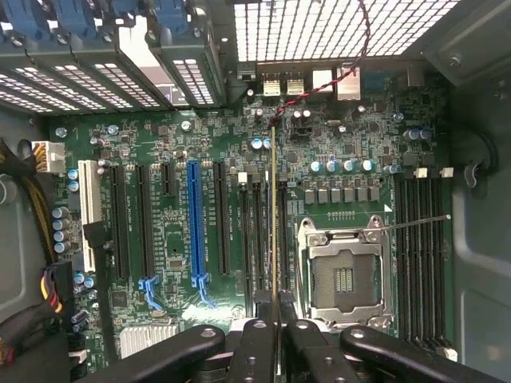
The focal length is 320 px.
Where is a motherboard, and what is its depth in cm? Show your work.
Position in the image: (176, 183)
Endpoints: (59, 243), (449, 210)
Size in pixels = √((449 − 59)² + (243 − 210)²) = 391 px
True size ≈ 31.6 cm
Depth = focal length × true size / size in pixels = 320 × 31.6 / 391 = 25.9 cm
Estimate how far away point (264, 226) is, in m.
0.25
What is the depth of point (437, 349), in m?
0.24
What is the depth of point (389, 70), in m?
0.24
